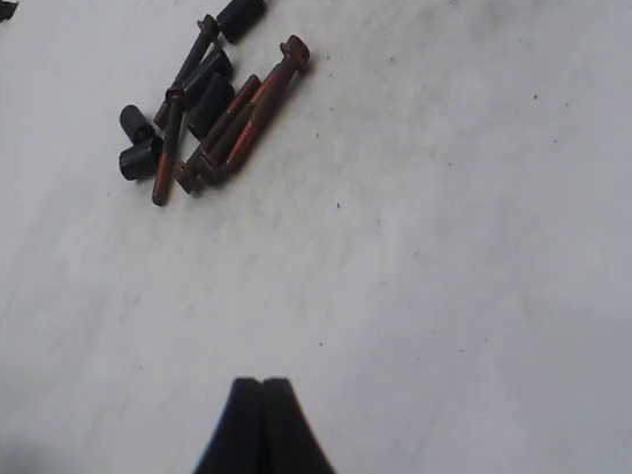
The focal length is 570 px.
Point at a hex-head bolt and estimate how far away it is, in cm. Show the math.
Location: (295, 51)
Edges: (242, 165), (300, 41)
Size in the image = √((300 - 242)² + (165 - 41)²) = 137 px
Actual size ≈ 7.3 cm
Distance from the camera = focal length × actual size / size in the image = 570 × 7.3 / 137 = 30.4 cm
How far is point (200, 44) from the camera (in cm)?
37.2
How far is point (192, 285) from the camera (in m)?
0.276
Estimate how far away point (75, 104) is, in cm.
45.5
